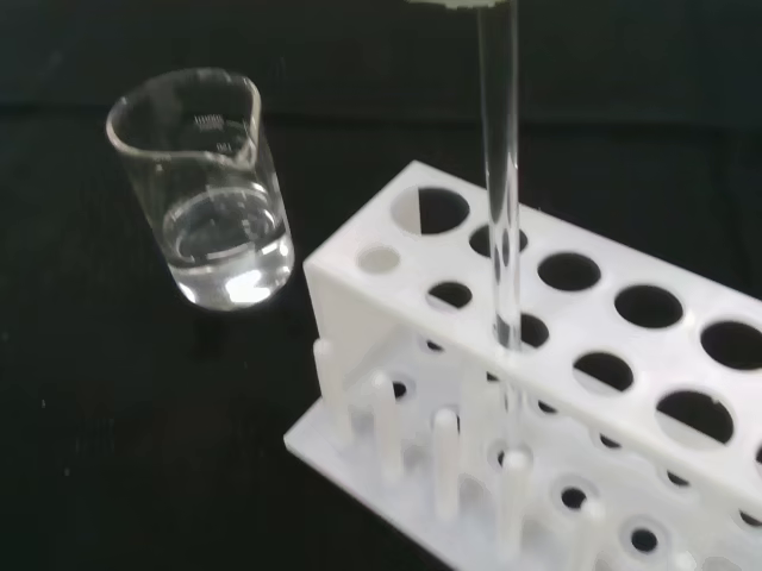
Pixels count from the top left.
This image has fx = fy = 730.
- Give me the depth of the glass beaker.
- I'd say 36.5 cm.
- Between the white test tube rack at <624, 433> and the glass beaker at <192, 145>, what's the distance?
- Straight line: 25.3 cm.
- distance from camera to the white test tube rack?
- Around 21.0 cm.
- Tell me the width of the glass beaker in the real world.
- Something like 6.3 cm.
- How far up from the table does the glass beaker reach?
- Its top is 9.8 cm up.
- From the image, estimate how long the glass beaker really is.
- I'd say 11.7 cm.
